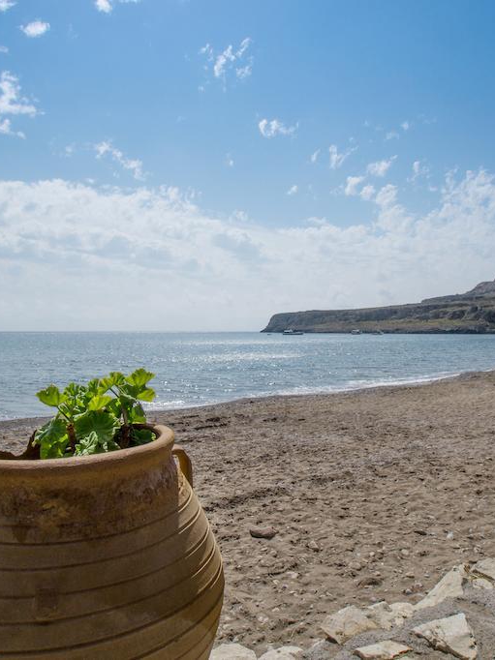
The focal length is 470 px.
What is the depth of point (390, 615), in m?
2.801
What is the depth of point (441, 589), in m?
2.988
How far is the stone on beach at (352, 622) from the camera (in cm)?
271.1
